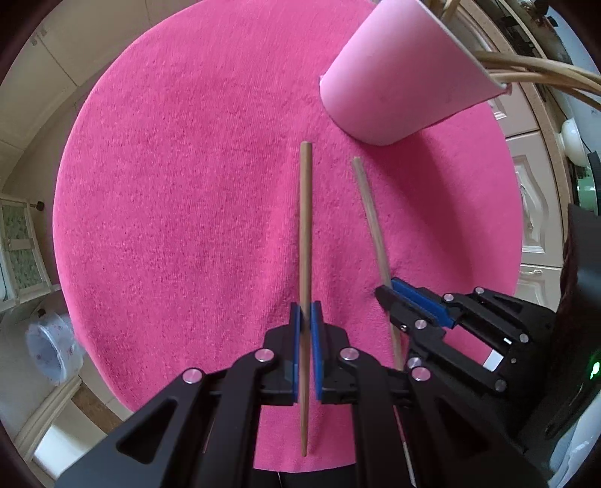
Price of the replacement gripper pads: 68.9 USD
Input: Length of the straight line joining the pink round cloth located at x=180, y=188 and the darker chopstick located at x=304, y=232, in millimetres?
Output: 71
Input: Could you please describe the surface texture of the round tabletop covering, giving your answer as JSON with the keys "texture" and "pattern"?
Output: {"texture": "soft and fuzzy, like fabric", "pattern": "plain"}
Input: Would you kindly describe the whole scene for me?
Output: A round, bright pink surface fills most of the view, with a pink cup near the top and thin wooden sticks being held by black gripper jaws. A second black gripper reaches in from the right. Around the edges there are pale cabinets and other parts of a room that looks like a kitchen.
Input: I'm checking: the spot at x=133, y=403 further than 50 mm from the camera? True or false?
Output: true
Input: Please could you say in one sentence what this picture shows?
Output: The picture shows black robotic grippers holding thin wooden sticks over a round pink surface, beside a pink cup.
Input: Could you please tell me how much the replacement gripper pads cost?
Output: The replacement gripper pads cost 68.9 USD.
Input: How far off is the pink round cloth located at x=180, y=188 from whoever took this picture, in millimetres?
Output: 108
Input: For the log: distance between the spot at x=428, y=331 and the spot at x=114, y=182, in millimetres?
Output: 182
